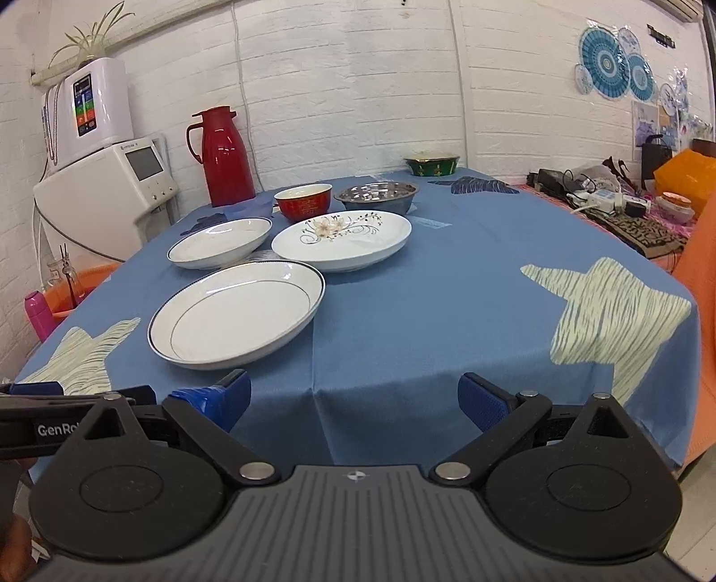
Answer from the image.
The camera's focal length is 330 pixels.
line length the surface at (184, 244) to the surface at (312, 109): 62.6 cm
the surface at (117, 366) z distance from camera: 26.8 cm
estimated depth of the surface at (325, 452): 24.1 cm
